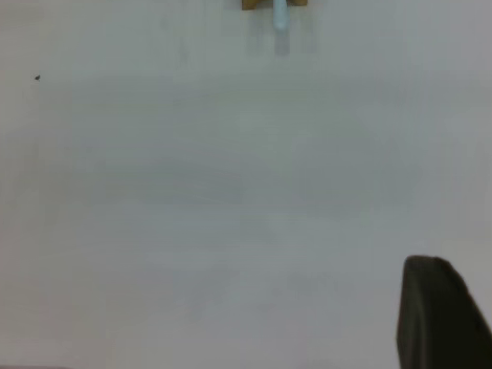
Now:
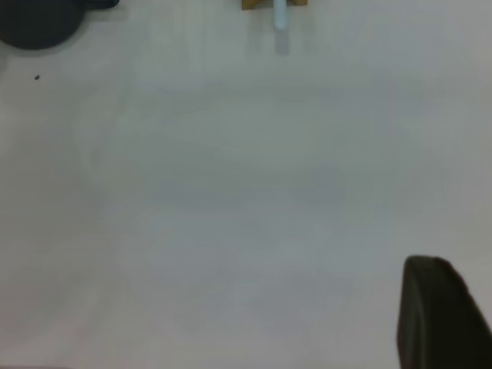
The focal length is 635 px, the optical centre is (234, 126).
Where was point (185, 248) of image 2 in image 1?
[185, 248]
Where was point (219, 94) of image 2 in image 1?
[219, 94]
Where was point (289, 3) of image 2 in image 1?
[289, 3]
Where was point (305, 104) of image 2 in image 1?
[304, 104]
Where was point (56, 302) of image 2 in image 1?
[55, 301]
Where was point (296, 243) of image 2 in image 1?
[296, 243]
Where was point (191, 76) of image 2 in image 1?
[190, 75]
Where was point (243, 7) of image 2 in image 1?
[243, 7]
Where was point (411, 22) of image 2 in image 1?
[411, 22]
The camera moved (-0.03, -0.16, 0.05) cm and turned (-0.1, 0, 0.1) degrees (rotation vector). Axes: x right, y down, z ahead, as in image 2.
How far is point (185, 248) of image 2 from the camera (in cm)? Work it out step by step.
Match in image 1: (185, 248)
Lens distortion: small
With the camera's turn undone = (185, 248) rotated by (0.1, 0, -0.1) degrees = (185, 247)
Disparity in y = 247 - 248 = -1 px, too small to triangulate
Estimated depth ~ 48.2 cm
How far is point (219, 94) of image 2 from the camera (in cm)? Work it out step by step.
Match in image 1: (219, 94)
Lens distortion: small
With the camera's turn undone = (219, 94) rotated by (0.1, 0, -0.1) degrees = (219, 93)
Disparity in y = 93 - 94 = -1 px, too small to triangulate
Estimated depth ~ 54.9 cm
